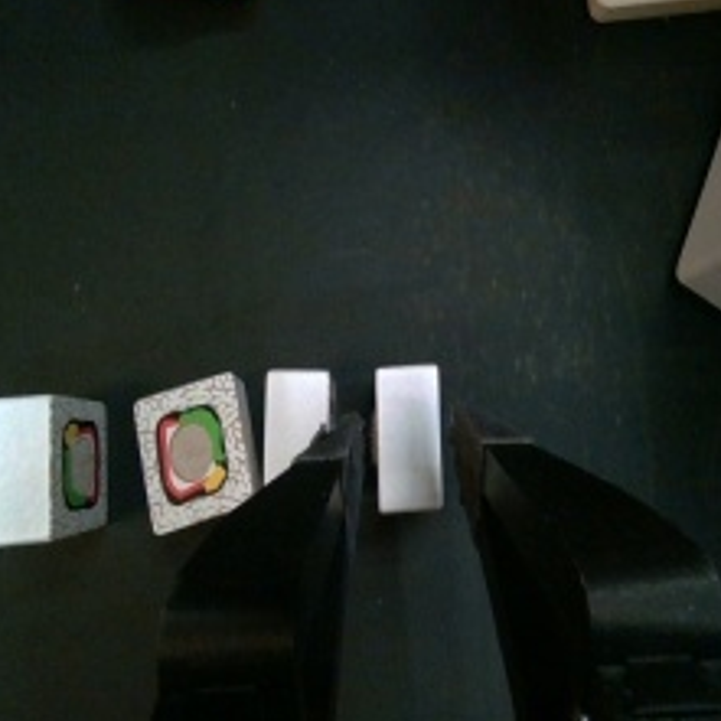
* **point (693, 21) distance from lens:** 22 cm.
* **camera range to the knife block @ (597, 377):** Can't see any knife block.
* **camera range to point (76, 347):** 21 cm.
